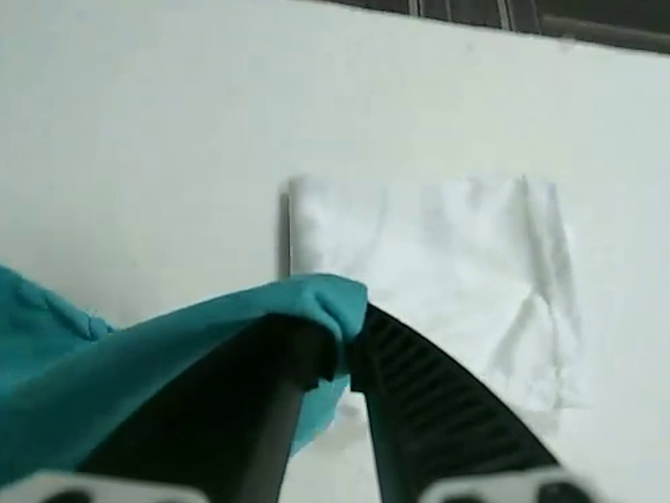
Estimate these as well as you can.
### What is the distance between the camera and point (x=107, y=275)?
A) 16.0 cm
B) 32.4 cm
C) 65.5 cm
B)

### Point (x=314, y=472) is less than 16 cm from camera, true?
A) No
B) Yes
A)

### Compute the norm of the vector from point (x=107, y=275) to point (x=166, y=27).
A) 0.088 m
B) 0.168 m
B)

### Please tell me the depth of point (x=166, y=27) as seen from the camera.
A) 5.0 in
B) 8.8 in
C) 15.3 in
C)

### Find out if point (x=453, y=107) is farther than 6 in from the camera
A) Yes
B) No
A)

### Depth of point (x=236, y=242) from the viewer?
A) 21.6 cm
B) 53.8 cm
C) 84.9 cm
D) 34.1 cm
D)

